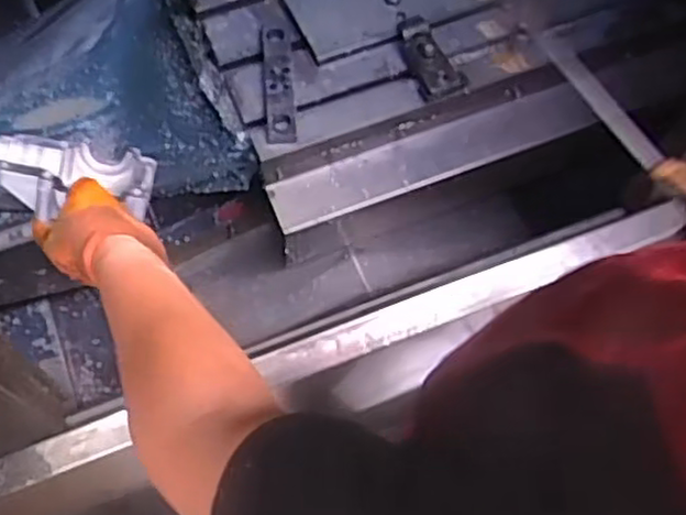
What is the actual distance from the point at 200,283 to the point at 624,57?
78.3 cm

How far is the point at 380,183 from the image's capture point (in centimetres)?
112.0

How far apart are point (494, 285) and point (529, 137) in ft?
0.95

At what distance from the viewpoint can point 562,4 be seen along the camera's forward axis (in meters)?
1.18

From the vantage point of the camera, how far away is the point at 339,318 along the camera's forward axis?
3.278ft

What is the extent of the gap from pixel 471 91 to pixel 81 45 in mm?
662

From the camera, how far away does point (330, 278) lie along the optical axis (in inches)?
49.21

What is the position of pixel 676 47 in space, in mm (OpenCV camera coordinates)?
(499, -314, 1154)

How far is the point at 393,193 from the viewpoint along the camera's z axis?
1123 millimetres

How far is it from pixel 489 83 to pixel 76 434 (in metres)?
0.74

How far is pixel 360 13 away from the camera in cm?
111.3

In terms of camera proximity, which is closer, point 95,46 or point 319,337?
point 319,337

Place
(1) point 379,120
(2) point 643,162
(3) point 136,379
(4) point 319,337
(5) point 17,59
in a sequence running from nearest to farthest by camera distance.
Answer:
(3) point 136,379
(2) point 643,162
(4) point 319,337
(1) point 379,120
(5) point 17,59

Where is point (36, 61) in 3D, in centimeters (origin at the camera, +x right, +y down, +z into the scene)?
(-51.4, -33.0, 124.3)

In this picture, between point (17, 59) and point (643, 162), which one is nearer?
point (643, 162)

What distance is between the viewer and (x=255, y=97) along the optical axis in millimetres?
1075

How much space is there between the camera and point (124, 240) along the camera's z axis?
23.59 inches

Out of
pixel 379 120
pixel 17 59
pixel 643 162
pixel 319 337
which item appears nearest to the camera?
pixel 643 162

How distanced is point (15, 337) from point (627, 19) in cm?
117.1

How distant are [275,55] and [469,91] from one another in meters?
0.28

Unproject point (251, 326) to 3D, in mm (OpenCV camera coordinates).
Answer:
(-148, 110, 1206)

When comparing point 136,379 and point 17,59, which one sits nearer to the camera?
point 136,379

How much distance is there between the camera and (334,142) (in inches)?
42.12
